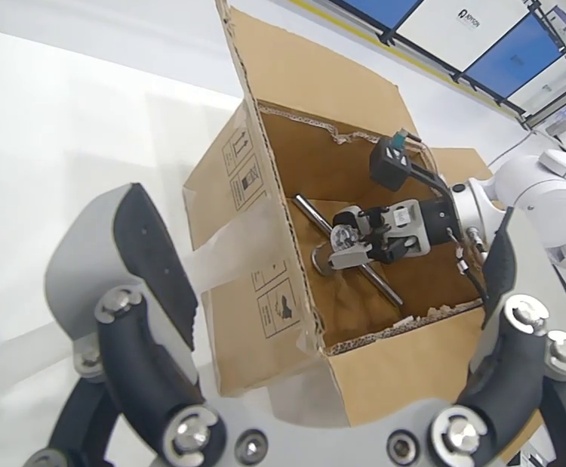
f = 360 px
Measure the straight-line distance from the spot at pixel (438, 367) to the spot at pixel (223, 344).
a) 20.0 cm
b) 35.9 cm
a
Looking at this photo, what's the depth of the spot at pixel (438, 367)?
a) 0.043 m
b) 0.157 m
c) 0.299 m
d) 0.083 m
c
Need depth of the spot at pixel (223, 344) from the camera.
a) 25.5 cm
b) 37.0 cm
b
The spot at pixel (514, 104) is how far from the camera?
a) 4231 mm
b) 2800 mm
a
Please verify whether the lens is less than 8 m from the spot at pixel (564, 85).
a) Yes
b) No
a
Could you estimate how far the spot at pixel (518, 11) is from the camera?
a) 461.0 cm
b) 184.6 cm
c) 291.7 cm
c
